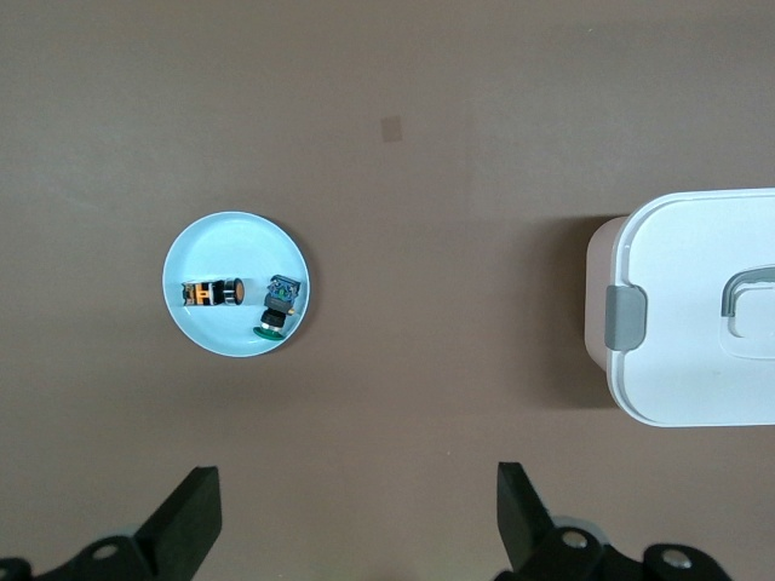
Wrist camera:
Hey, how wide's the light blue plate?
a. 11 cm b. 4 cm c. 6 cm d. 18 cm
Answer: d. 18 cm
